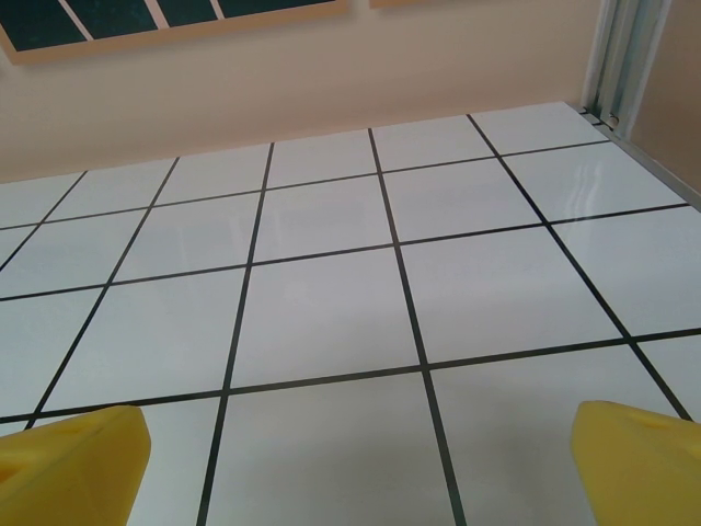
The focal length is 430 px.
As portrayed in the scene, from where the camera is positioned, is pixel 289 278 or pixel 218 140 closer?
pixel 289 278

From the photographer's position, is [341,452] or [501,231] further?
[501,231]

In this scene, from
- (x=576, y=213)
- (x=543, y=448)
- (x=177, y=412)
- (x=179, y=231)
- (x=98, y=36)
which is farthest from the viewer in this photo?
(x=98, y=36)

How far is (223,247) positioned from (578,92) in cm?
40.4

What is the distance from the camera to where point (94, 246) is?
0.337 metres

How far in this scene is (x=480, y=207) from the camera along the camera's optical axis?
0.309 metres

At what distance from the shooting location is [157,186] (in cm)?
40.2

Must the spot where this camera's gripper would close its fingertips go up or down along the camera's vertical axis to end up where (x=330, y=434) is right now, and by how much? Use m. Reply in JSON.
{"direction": "down", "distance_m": 0.040}

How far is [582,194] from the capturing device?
306mm

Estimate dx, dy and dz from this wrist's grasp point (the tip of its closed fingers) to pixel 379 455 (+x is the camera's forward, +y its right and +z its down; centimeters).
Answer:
(8.8, 1.0, 4.5)

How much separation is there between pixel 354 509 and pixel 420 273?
139mm

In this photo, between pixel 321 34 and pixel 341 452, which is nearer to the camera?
pixel 341 452

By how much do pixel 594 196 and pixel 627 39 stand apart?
0.709 ft

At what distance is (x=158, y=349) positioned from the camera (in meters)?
0.244

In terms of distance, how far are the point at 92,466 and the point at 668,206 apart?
33.8 cm

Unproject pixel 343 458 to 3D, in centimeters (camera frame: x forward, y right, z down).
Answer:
(18.2, -0.3, 8.1)

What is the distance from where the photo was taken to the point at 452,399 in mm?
197

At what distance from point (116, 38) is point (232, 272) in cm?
28.8

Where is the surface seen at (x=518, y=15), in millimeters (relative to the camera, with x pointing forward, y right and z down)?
(413, 162, -242)

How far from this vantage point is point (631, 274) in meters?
0.241

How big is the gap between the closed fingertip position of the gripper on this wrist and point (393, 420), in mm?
107

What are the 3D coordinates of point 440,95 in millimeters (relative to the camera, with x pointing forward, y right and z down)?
(451, 95, -179)

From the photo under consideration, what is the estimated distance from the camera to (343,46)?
0.421 m

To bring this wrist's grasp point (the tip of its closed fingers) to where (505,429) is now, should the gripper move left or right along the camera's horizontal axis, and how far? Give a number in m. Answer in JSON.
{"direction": "right", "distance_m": 0.064}

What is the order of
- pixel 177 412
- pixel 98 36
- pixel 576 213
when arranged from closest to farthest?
pixel 177 412 → pixel 576 213 → pixel 98 36

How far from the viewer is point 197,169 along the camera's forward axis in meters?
0.417

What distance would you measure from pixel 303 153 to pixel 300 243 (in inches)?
5.65
